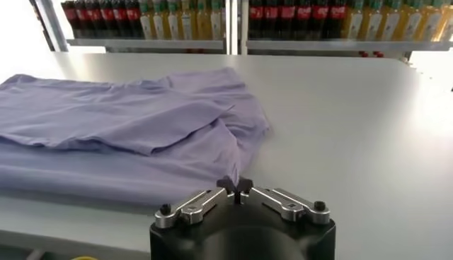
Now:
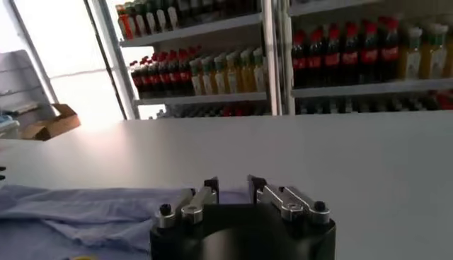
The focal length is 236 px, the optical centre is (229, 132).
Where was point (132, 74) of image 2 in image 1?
[63, 5]
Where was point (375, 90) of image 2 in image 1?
[322, 46]
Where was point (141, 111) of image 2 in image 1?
[73, 58]
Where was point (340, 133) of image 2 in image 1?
[299, 70]
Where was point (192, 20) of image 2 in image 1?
out of view
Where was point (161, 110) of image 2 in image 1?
[101, 55]
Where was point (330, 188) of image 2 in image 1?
[295, 108]
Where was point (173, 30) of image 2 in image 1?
out of view
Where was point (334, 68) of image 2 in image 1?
[289, 21]
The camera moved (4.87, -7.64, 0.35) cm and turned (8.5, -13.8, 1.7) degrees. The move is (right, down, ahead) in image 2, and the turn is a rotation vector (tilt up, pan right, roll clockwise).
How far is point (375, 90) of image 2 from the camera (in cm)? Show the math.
Match in image 1: (322, 46)
Lens distortion: small
Corrected for the turn = (322, 46) rotated by (-8.5, 13.8, -1.7) degrees = (387, 72)
Shift in y = 72 - 90 = -18 px
Pixels from centre = 72 - 132 = -60 px
Depth = (focal length × move down - pixels from centre × move ahead) / shift = (236 × (-7.64) - (-60) × 0.35) / (-18) = (-1803.04 - (-21)) / (-18) = -1782.04 / (-18) = 99.0 cm
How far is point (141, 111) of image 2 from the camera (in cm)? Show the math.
Match in image 1: (73, 58)
Lens distortion: small
Corrected for the turn = (73, 58) rotated by (-8.5, 13.8, -1.7) degrees = (147, 104)
Shift in y = 104 - 111 = -7 px, too small to triangulate
Depth ≈ 235.7 cm
